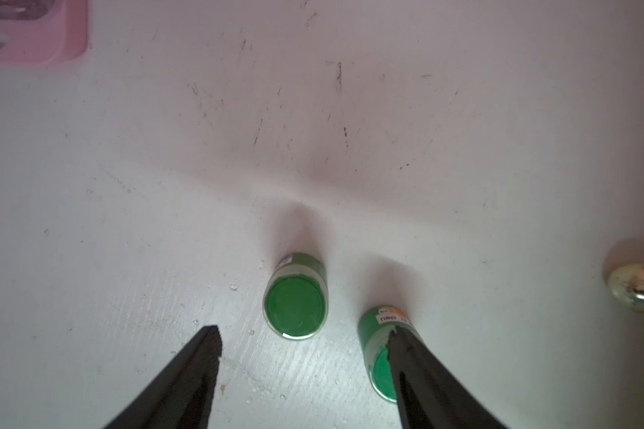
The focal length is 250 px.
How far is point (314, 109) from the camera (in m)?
0.151
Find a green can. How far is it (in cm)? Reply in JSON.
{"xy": [297, 292], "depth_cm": 12.7}
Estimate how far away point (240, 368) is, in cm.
16.6
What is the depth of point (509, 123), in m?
0.146
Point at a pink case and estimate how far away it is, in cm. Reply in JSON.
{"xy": [48, 39], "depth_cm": 14.3}
